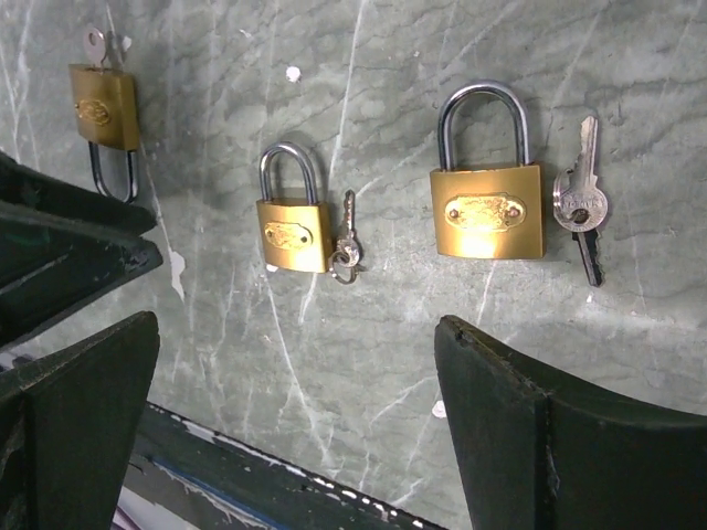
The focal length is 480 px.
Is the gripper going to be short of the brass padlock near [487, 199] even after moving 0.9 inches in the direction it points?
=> Yep
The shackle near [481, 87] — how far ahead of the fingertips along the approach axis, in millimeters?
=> Still 58 millimeters.
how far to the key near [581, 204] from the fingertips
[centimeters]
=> It measures 9.7 centimeters.
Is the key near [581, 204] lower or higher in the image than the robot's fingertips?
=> In the image, the key near [581, 204] appears higher than the robot's fingertips.
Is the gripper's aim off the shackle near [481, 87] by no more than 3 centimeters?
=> Nope
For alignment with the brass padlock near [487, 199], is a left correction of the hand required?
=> Nope
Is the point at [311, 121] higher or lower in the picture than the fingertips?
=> In the picture, the point at [311, 121] appears higher than the fingertips.
